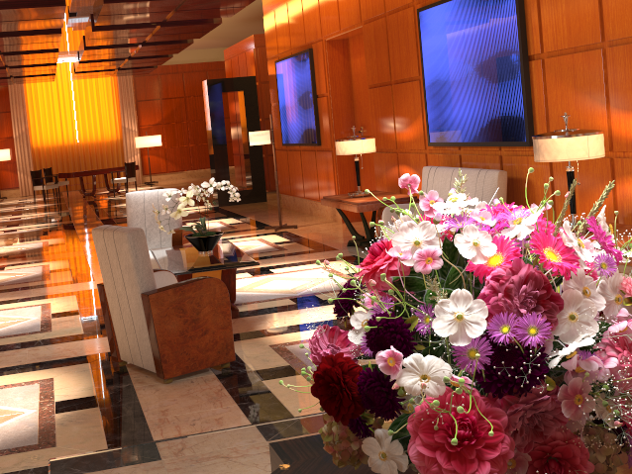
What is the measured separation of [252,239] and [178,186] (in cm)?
1338

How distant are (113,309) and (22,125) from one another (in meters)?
22.6

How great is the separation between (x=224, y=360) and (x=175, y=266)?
138 cm

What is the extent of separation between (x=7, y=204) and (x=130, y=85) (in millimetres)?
6122

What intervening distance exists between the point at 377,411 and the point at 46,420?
385cm

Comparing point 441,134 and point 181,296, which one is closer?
point 181,296

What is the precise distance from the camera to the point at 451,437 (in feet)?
4.40

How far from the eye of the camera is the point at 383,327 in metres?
1.38

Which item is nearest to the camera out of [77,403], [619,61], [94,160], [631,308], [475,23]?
[631,308]

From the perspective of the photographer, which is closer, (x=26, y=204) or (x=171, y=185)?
(x=26, y=204)

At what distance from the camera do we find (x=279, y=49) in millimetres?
14566

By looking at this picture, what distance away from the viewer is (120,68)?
880 inches

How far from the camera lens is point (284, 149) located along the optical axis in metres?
15.1

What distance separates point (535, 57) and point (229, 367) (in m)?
3.73

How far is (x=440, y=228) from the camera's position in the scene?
1679mm

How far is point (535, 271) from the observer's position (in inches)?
54.3

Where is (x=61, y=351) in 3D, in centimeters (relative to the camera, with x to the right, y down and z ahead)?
(-186, 84, 638)

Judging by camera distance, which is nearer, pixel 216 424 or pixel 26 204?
pixel 216 424

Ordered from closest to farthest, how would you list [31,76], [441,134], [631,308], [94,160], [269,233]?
1. [631,308]
2. [441,134]
3. [269,233]
4. [31,76]
5. [94,160]

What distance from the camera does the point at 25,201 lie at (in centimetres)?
2409

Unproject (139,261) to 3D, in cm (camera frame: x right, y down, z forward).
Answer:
(-107, 15, 525)

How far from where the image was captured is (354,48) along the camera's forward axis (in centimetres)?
1229

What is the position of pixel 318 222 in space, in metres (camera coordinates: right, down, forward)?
(0.03, -0.23, 13.14)
